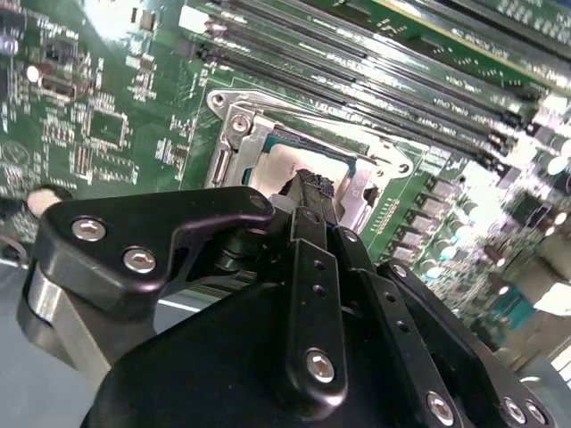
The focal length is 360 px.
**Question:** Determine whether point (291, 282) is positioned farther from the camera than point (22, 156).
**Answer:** No

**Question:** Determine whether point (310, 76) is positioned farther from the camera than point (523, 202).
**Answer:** No

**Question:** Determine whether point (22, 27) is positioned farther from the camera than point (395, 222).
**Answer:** No

